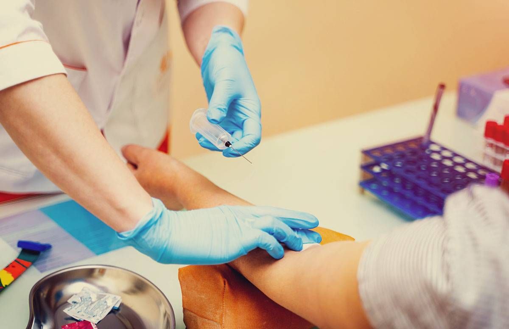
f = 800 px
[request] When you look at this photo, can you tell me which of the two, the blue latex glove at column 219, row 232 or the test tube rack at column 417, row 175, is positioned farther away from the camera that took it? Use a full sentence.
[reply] As for the blue latex glove at column 219, row 232 and the test tube rack at column 417, row 175, the farther away is the test tube rack.
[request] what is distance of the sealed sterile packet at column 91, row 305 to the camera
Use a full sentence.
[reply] The sealed sterile packet at column 91, row 305 is at a depth of 884 millimetres.
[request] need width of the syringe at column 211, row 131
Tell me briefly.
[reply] The syringe at column 211, row 131 is roughly 22 millimetres across.
